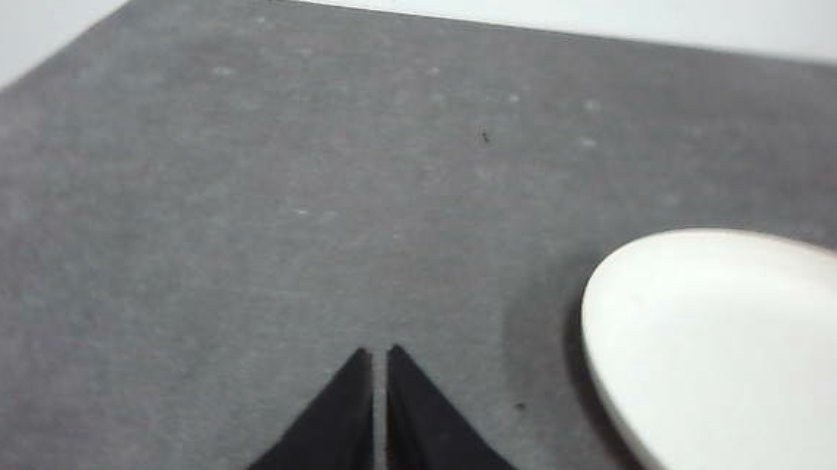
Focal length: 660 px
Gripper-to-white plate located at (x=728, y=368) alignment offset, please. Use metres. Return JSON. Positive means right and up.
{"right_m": 0.156, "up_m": -0.103}
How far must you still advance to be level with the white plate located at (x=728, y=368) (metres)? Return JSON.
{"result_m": 0.152}
